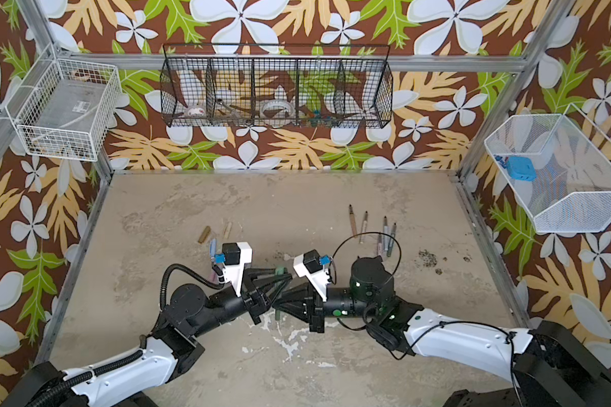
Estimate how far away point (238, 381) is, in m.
0.832
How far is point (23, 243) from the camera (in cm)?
84.6
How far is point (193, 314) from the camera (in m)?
0.585
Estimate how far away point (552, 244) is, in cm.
87.4
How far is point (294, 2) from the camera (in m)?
0.845
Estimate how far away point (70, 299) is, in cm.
95.7
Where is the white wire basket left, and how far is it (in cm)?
(68, 108), 87.3 cm
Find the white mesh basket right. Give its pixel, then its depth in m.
(561, 170), 0.848 m
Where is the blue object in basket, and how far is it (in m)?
(519, 167), 0.871 m
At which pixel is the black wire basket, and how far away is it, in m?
(276, 86), 1.001 m
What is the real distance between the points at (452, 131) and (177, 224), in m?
0.878
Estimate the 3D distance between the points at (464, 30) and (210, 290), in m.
0.847
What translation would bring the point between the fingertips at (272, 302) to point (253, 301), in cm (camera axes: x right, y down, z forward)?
-3.6, -2.5, -9.2
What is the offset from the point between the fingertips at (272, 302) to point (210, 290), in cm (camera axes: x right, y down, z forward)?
-11.7, -3.3, -4.6
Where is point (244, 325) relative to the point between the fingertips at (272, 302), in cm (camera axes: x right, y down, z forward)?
-6.6, 9.7, 16.6
